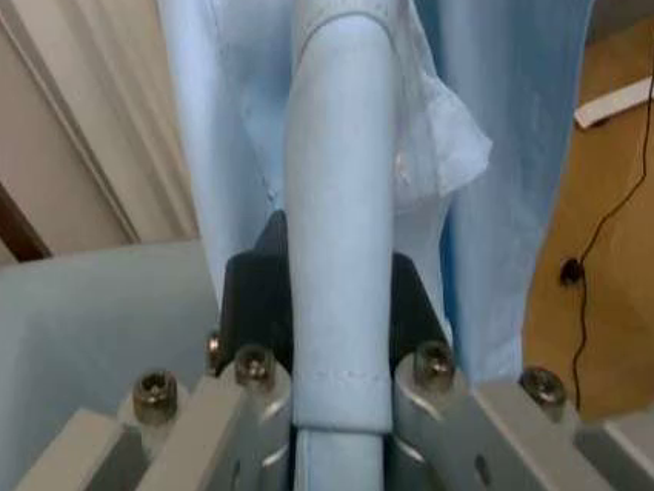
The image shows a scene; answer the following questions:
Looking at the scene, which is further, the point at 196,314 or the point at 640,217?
the point at 640,217

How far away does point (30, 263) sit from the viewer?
0.75 m

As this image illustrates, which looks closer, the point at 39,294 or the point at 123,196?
the point at 39,294

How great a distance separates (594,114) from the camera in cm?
152.6

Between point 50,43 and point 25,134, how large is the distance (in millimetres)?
192

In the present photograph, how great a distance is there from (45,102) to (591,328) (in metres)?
1.37

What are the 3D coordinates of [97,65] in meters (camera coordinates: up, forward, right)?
(0.333, 1.171, -0.565)

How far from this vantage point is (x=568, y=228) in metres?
1.39

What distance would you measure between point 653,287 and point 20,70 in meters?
1.52

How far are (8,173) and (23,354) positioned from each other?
438 millimetres

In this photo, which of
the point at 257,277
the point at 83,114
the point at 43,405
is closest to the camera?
the point at 257,277

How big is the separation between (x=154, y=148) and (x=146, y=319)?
68.3cm

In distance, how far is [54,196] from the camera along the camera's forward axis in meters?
1.09

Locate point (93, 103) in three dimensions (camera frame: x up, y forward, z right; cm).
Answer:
(27.1, 121.0, -59.6)

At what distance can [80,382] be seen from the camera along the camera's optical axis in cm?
71.6

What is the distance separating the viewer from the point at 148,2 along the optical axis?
1.14 meters

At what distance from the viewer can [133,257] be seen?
29.29 inches

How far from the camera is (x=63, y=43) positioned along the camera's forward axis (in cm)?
112.6

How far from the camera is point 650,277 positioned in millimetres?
1274

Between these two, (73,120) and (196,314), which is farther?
(73,120)

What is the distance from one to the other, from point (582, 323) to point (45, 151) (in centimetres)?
129.6

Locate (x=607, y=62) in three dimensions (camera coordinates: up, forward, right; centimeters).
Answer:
(41.6, 164.1, 83.8)

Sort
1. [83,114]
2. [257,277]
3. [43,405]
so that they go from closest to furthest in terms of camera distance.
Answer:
[257,277], [43,405], [83,114]
